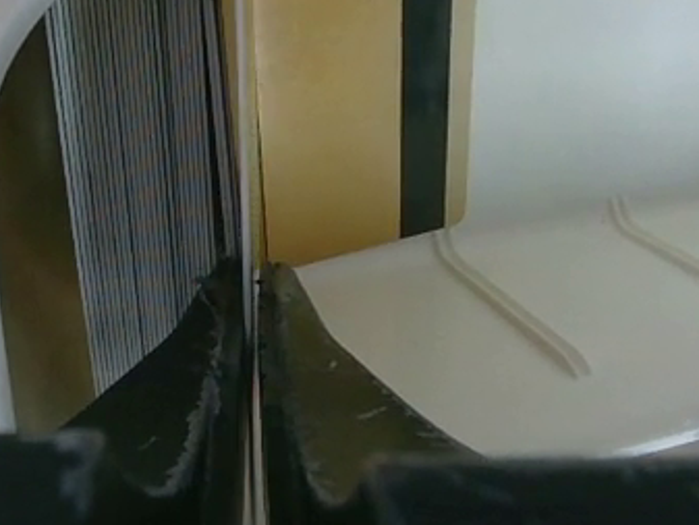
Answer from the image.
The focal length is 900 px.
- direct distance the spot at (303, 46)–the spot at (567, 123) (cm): 8.0
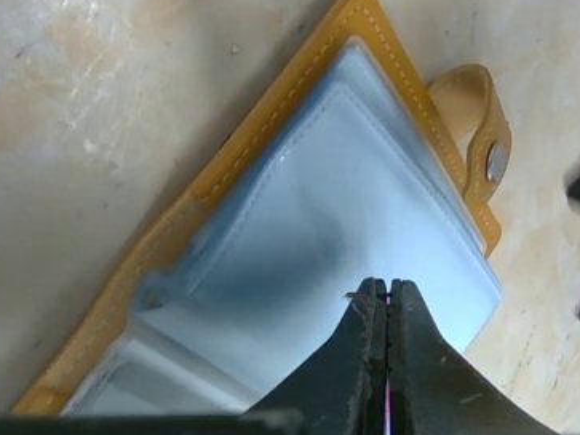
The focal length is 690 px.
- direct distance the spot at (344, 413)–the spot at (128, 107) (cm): 7.2
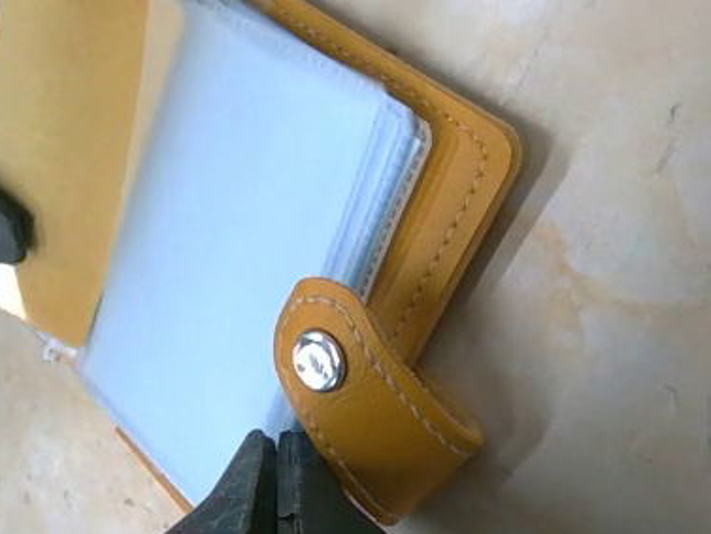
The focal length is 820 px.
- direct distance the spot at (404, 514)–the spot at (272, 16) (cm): 9.1
